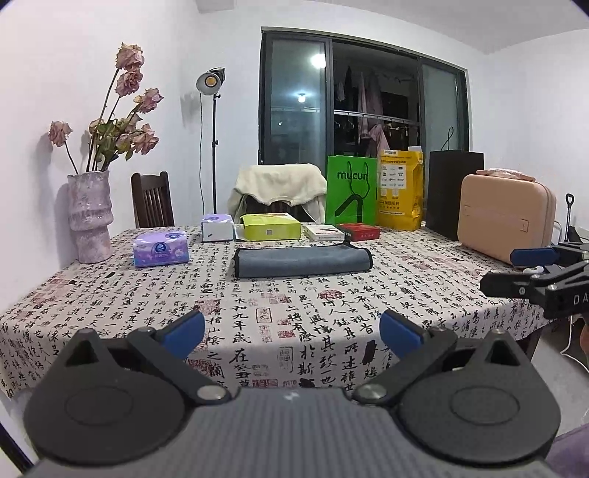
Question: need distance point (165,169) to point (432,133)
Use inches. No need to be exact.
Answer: 105

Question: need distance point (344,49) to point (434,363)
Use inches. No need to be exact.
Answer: 132

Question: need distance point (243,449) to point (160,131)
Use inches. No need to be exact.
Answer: 68

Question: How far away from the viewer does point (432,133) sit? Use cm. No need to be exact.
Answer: 259

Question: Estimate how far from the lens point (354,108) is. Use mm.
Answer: 3447

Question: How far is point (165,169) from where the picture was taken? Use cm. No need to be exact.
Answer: 153

